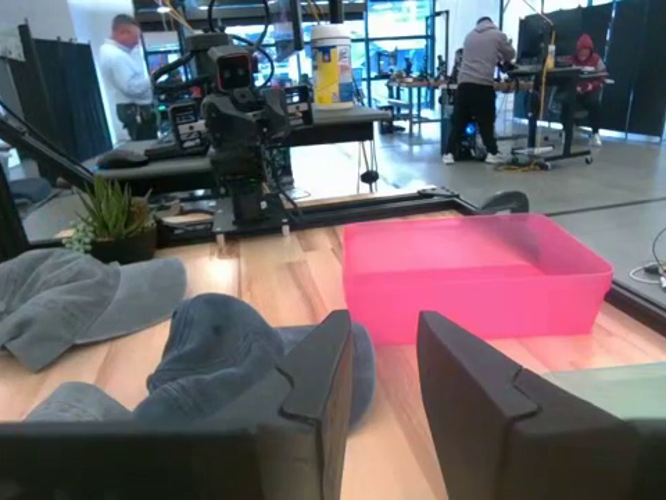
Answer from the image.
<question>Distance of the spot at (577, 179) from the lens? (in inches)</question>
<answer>roughly 147.6 inches</answer>
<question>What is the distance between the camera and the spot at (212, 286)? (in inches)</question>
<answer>roughly 23.2 inches</answer>
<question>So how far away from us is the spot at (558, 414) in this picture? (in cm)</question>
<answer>roughly 6.0 centimetres</answer>
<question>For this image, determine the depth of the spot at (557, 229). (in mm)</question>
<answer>roughly 510 millimetres</answer>
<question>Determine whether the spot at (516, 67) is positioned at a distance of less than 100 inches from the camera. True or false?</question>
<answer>false</answer>
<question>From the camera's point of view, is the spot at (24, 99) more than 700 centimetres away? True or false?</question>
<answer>false</answer>
